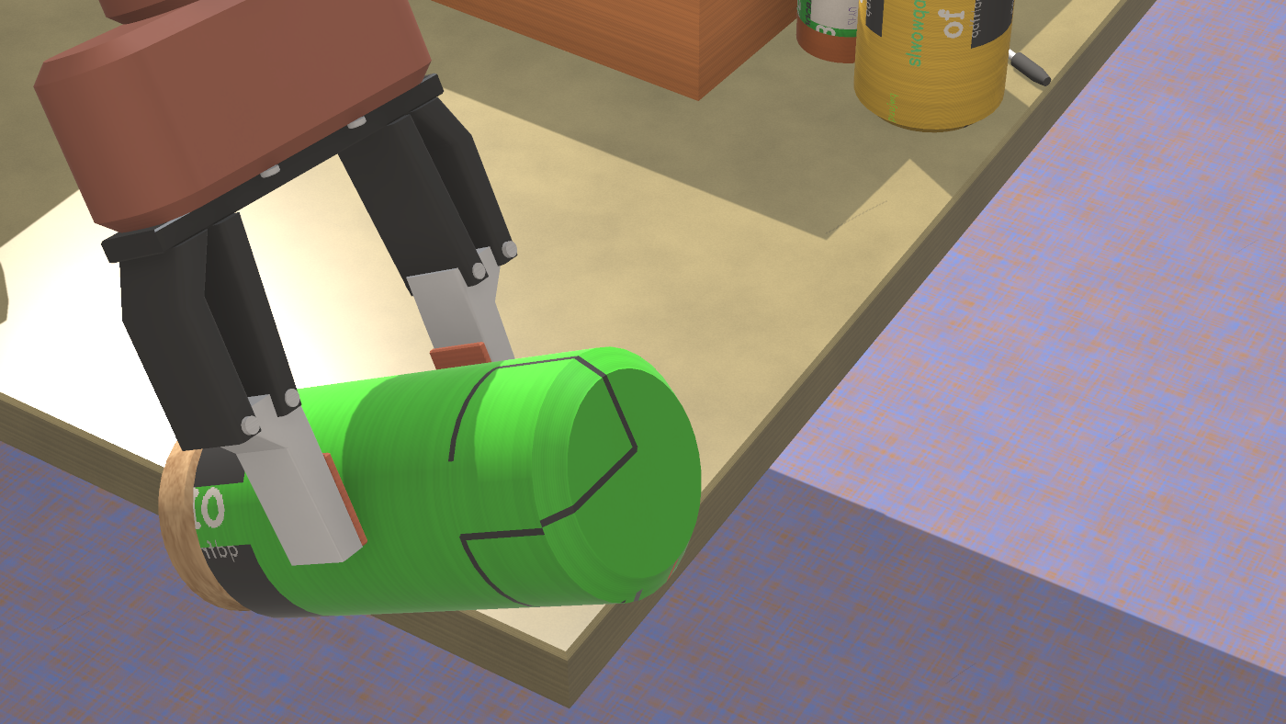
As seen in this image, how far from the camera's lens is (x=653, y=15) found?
1.073m

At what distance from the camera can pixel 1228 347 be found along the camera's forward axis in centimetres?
206.8

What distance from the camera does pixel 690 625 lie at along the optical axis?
1.814m

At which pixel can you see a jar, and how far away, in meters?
(461, 493), 0.557 meters

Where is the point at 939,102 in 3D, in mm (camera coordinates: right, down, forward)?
(136, -119, 1047)

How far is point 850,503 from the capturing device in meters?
1.919

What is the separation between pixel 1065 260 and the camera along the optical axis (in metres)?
2.167

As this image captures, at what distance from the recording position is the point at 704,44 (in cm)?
107.0

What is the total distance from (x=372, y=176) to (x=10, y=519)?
4.555 feet

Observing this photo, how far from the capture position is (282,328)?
3.150ft

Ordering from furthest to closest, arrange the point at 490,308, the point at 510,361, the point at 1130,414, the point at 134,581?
the point at 1130,414
the point at 134,581
the point at 490,308
the point at 510,361

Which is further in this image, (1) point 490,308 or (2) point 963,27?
(2) point 963,27

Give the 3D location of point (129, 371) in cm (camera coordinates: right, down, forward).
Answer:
(-21.1, 0.4, 94.0)

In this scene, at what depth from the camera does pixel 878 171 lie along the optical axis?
1.042 meters

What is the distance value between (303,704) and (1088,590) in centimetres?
63.1

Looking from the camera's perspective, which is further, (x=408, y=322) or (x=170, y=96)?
(x=408, y=322)

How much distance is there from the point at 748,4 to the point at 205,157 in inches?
23.06
